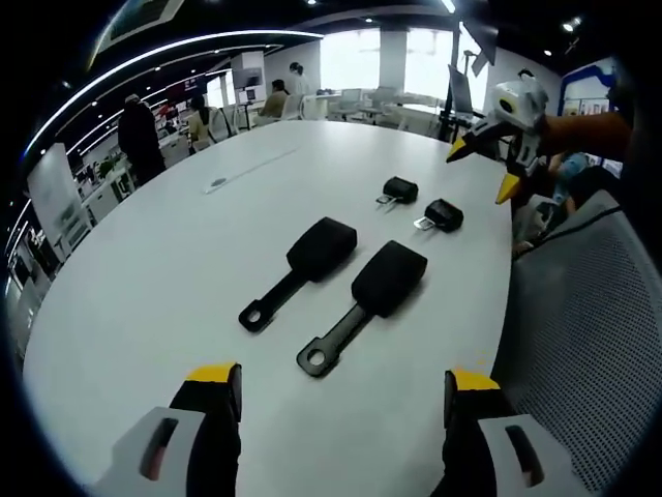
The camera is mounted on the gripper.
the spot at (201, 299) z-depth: 21.9 cm.
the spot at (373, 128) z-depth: 71.4 cm.
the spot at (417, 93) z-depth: 268.5 cm.
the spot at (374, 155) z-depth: 49.3 cm.
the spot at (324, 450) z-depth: 12.5 cm.
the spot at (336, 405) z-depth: 15.2 cm.
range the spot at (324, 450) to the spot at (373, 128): 89.9 cm.
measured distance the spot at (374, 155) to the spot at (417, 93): 361.6 cm.
